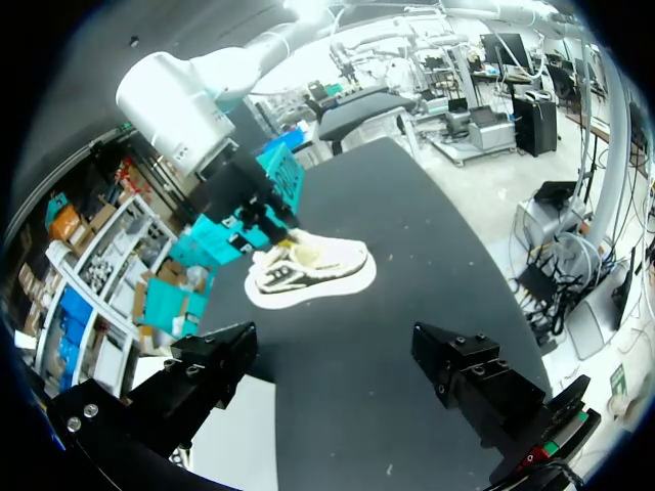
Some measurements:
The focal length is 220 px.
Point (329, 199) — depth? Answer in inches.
Roughly 23.3 in
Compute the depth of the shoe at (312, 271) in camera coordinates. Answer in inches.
Roughly 12.4 in
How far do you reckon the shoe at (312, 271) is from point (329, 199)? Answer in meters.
Roughly 0.326 m
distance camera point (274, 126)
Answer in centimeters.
Roughly 180.7 cm
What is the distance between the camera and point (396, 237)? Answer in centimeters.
Roughly 38.3 cm
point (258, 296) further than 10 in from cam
Yes
